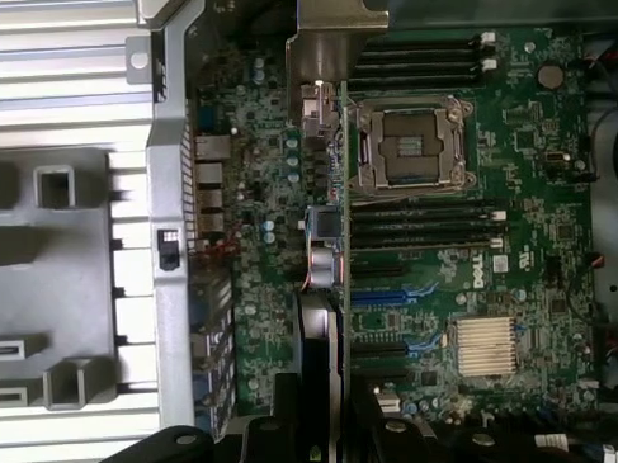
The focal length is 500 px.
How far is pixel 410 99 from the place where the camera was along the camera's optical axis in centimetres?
39.0

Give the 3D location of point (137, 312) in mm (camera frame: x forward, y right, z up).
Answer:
(401, -140, -66)

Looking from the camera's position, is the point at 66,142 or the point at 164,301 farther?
the point at 66,142

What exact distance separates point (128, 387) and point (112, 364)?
24mm

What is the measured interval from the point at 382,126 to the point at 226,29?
0.14 meters

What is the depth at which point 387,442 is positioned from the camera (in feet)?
0.35

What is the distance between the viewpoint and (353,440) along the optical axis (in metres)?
0.14

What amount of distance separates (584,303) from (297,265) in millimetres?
229

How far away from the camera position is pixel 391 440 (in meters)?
0.11

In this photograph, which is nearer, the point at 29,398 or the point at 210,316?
the point at 210,316

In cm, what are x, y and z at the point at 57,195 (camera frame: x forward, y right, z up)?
(37.4, -19.2, 2.7)

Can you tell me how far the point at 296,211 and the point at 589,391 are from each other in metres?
0.27

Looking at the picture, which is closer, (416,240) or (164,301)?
(164,301)

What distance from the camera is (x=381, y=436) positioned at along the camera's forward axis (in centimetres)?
11.1

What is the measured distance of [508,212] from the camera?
1.307 ft

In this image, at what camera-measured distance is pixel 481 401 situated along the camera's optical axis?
1.304 ft

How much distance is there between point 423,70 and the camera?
392 mm

